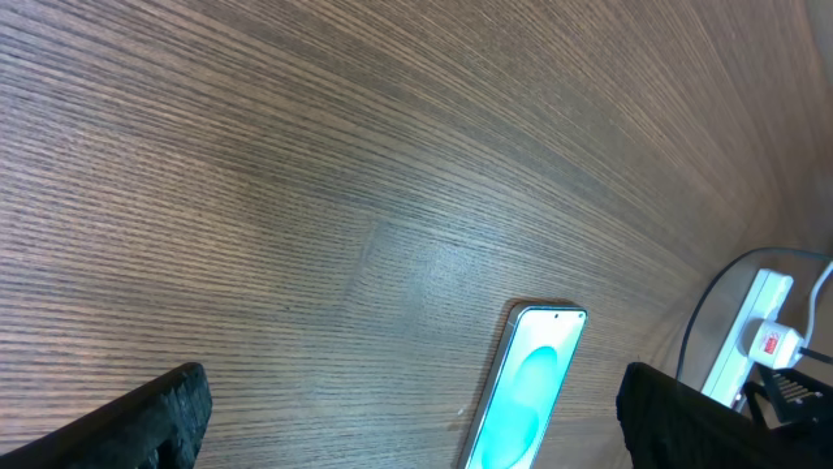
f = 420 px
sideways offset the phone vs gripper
7.7 cm to the right
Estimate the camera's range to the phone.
25.3 cm
